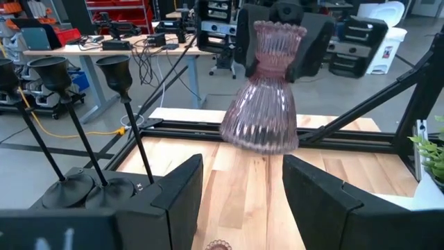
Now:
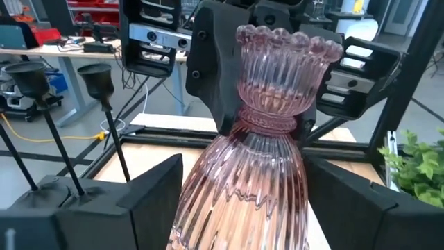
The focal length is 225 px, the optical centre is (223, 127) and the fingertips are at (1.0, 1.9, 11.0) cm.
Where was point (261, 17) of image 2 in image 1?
[281, 9]
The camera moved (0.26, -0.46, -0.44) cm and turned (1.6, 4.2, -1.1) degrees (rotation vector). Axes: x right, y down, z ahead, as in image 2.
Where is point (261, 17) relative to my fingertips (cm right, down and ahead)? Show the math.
Same point in image 1: (281, 9)
Lens distortion: small
Corrected for the turn = (281, 9) rotated by (-1.6, -4.2, 1.1) degrees = (265, 20)
Parallax in x = 265 - 261 = 4 px, too small to triangulate
Estimated depth ≈ 14.5 cm
Right of the camera = (x - centre x) * depth / focal length = (261 - 223) * 14.5 / 225 = 2.4 cm
Down from the camera = (y - centre y) * depth / focal length = (17 - 127) * 14.5 / 225 = -7.1 cm
From the fingertips = (right, down, depth) - fingertips = (2.4, -7.1, 14.5) - (1.0, 1.9, 11.0) = (1.4, -9.0, 3.5) cm
If I closed now, would that point be between the fingertips? no
